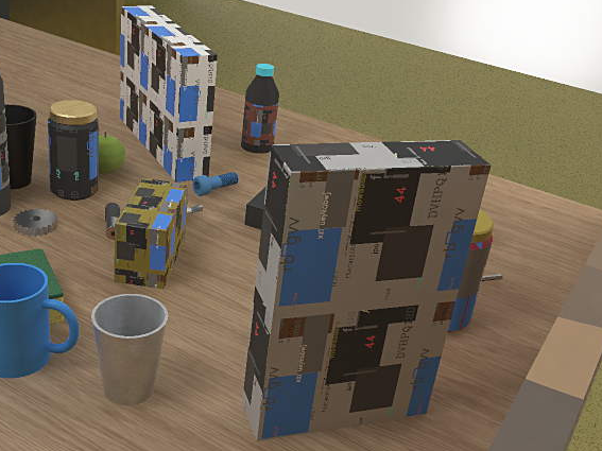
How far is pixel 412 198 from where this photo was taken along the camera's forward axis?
68.0cm

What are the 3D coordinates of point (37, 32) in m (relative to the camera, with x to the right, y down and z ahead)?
(-0.626, -0.460, 1.842)

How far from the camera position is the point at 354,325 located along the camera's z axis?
2.399ft

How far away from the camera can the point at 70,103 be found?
44.10 inches

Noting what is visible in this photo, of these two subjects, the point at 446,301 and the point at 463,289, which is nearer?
the point at 446,301

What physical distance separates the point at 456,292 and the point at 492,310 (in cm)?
29.3

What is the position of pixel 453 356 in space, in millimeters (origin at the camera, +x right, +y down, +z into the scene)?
(181, 155, 928)

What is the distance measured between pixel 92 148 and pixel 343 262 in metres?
0.566

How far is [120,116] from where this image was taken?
1437 millimetres

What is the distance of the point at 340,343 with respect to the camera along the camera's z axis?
0.737 metres

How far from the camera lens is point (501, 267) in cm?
112.6

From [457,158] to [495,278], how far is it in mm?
440

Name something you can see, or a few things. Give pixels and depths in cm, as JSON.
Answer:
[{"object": "battery", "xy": [110, 219], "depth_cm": 107.1}, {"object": "box", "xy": [150, 232], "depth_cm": 93.7}]

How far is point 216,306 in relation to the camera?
0.957m

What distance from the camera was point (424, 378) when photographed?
0.800 meters

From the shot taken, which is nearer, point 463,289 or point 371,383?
point 371,383

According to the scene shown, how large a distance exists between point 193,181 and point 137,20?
0.300m
